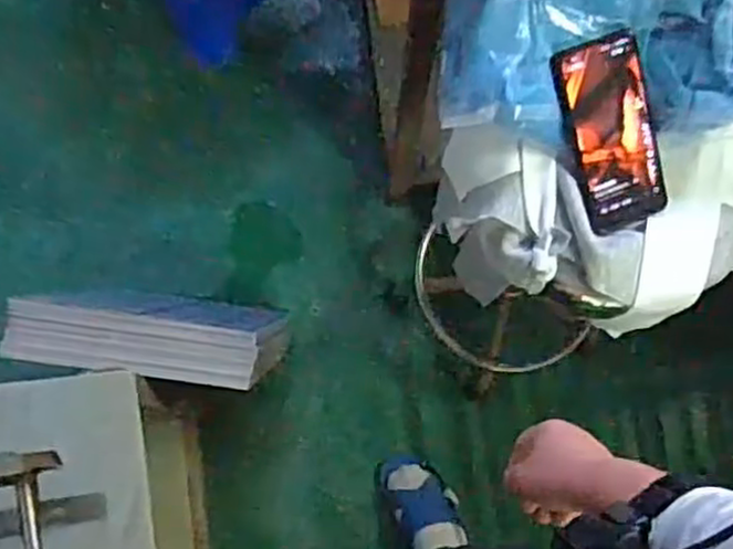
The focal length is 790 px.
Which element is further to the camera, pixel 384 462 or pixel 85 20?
pixel 85 20

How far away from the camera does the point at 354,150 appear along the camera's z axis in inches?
53.73

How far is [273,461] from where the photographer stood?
4.140ft

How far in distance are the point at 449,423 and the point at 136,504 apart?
0.595m

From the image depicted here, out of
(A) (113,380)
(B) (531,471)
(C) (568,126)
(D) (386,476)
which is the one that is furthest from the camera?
(D) (386,476)

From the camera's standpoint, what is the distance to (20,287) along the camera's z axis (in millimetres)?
1435

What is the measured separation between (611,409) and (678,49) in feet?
2.677

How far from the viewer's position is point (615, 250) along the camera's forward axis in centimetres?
72.5

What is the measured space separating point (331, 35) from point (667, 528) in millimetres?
1115

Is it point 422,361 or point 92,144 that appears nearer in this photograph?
point 422,361

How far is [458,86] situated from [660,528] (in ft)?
1.345

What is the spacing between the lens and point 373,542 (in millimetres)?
1229

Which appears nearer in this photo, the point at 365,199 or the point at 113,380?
the point at 113,380

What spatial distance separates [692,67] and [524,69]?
156 mm

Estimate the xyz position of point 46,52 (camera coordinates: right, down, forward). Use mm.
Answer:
(-518, -351, 1424)

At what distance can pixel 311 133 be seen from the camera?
139.3cm

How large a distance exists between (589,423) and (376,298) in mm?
462

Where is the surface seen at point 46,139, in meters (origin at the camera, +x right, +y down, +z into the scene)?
(-0.531, -0.214, 1.432)

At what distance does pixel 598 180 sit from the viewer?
0.720m

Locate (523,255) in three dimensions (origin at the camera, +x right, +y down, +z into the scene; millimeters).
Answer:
(145, -15, 723)

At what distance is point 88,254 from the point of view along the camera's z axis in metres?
1.443

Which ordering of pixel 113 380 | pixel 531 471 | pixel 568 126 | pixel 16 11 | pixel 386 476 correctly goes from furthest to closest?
pixel 16 11
pixel 386 476
pixel 113 380
pixel 568 126
pixel 531 471

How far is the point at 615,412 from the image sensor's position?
1375 mm
